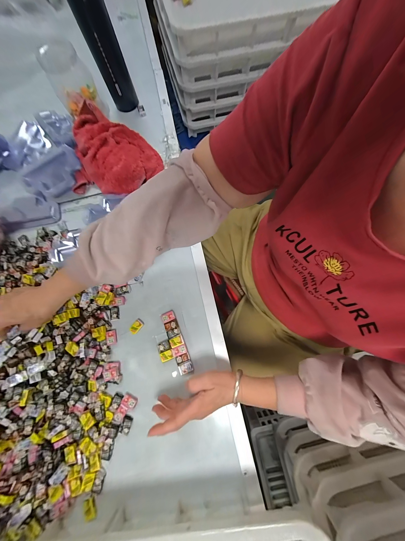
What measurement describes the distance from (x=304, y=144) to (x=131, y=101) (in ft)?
1.835

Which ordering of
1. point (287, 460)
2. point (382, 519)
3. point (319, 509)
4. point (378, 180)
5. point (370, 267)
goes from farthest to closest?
point (287, 460) → point (319, 509) → point (382, 519) → point (370, 267) → point (378, 180)

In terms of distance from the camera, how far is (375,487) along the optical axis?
0.938ft

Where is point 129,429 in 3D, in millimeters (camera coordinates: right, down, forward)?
(-132, 287, 341)

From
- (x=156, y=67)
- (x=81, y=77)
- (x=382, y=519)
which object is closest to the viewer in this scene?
(x=382, y=519)

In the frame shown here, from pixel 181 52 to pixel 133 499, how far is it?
1000 millimetres

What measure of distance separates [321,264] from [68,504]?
0.548 meters

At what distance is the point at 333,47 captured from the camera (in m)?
0.124

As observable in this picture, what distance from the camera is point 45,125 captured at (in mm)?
464

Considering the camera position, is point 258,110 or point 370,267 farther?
point 370,267

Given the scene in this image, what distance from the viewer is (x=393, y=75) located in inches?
4.58

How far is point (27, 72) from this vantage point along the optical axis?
0.597 meters

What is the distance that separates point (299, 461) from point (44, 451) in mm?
457

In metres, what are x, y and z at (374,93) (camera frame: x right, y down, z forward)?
(0.112, -0.116, 0.123)

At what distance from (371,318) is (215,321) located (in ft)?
0.800

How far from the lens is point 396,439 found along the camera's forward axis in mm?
218

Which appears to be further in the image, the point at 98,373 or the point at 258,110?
the point at 98,373

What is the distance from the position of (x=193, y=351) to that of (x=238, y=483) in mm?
223

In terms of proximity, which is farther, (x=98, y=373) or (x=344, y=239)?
(x=98, y=373)

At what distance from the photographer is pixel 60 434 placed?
0.330m

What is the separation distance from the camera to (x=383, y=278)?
0.595 feet

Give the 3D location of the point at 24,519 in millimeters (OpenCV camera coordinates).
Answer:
(-287, 400, 304)

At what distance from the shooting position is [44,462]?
321 millimetres
